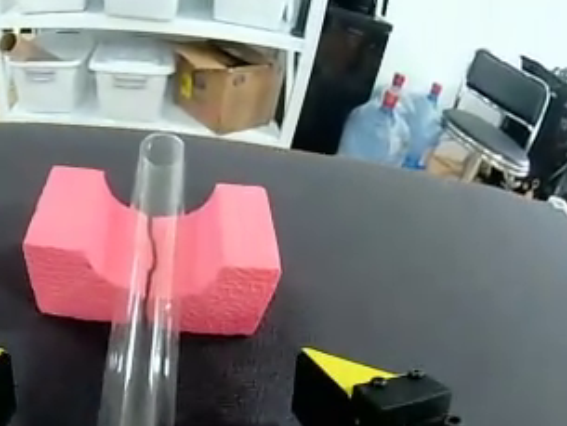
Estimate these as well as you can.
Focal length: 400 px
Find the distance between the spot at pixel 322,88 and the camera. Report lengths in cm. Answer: 159.8 centimetres
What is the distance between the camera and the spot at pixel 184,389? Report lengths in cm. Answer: 11.9 centimetres
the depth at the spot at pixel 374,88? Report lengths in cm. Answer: 171.9 centimetres
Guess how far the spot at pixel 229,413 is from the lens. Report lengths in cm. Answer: 11.8 centimetres
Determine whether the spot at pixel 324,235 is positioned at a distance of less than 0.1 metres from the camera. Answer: no
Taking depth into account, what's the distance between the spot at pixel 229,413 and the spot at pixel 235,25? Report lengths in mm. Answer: 1334 millimetres
